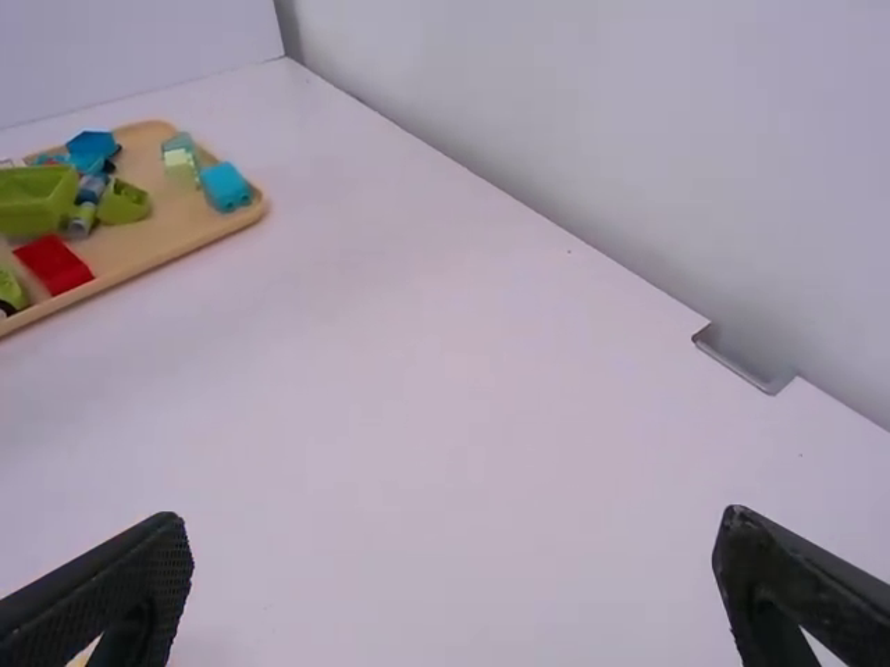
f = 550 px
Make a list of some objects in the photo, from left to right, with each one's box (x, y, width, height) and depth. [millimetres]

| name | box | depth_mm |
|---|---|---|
| wooden tray | [0, 121, 268, 217] | 494 |
| green toy part | [0, 165, 79, 73] | 456 |
| green toy part | [0, 267, 29, 53] | 397 |
| red toy block | [14, 235, 81, 61] | 412 |
| blue toy block | [65, 131, 55, 29] | 559 |
| green toy part | [96, 178, 54, 47] | 481 |
| light green toy block | [163, 147, 37, 41] | 510 |
| blue toy block | [200, 161, 52, 52] | 495 |

